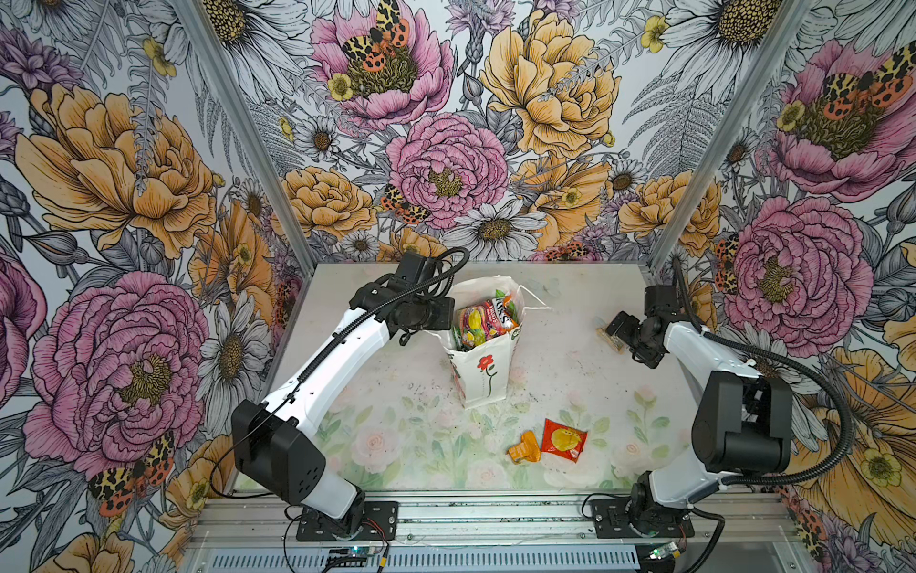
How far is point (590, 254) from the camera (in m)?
1.260
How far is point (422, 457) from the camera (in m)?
0.836
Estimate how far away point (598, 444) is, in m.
0.857
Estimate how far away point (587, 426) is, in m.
0.885
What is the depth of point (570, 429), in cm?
87.4
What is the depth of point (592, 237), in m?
1.198
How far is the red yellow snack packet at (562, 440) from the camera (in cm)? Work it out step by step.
Edges: (541, 434), (583, 447)
True size ≈ 9.8 cm
Apparent size = √((583 − 541)² + (447 − 434)²) = 44 px
Focal length ≈ 360 px
Depth = focal length × true size ÷ apparent size = 360 × 9.8 ÷ 44 = 80.2 cm
